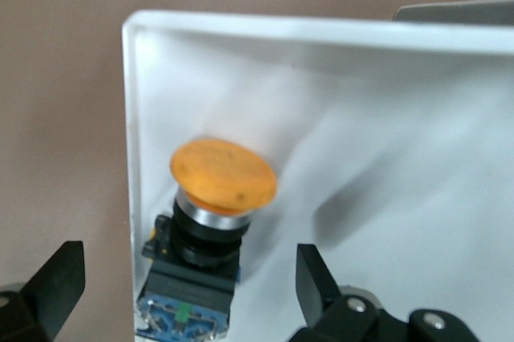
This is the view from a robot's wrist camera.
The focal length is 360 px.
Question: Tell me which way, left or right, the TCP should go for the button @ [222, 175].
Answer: Right

